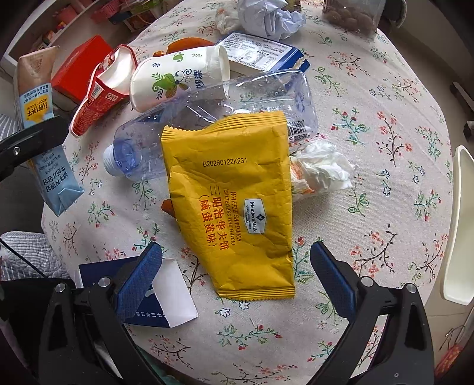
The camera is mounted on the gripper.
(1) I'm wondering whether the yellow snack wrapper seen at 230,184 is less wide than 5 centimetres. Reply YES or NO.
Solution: NO
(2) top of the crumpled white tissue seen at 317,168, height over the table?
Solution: 3.9 centimetres
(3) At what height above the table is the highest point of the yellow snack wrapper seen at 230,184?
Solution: 5.3 centimetres
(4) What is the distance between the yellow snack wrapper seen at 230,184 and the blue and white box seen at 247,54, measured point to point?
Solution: 14.2 centimetres
